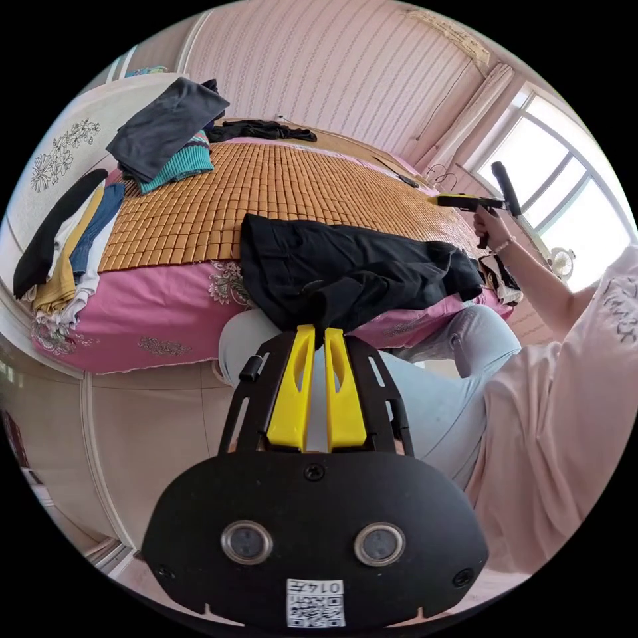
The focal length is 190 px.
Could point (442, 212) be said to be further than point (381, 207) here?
Yes

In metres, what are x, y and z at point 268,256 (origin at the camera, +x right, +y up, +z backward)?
(-0.095, 0.126, -0.317)

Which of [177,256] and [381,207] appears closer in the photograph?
[177,256]

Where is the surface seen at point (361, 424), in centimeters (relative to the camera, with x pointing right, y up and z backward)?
(1.6, -3.8, -6.6)

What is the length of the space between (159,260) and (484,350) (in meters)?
0.78

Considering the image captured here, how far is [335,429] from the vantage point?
0.210 ft

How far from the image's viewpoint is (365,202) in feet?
2.07

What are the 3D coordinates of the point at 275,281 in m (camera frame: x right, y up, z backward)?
(-0.076, 0.075, -0.305)

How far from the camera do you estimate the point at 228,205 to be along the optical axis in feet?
1.24

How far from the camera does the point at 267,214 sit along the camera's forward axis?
40.7cm

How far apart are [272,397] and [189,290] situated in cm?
30.9

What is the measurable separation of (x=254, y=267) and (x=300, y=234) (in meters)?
0.12

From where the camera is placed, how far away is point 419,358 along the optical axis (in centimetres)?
78.7

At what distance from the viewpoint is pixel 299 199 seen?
1.551ft

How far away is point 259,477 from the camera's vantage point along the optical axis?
43mm

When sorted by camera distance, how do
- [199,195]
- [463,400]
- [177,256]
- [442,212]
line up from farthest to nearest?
[442,212]
[199,195]
[177,256]
[463,400]

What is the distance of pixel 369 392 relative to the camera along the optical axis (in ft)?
0.26

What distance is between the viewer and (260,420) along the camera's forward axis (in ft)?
0.21

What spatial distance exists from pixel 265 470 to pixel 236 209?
0.51 m

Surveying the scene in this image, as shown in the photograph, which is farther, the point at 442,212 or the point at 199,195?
the point at 442,212

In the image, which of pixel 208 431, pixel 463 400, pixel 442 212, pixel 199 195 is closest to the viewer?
pixel 463 400

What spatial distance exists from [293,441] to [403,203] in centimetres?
104.5

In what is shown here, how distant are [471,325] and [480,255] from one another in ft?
2.77
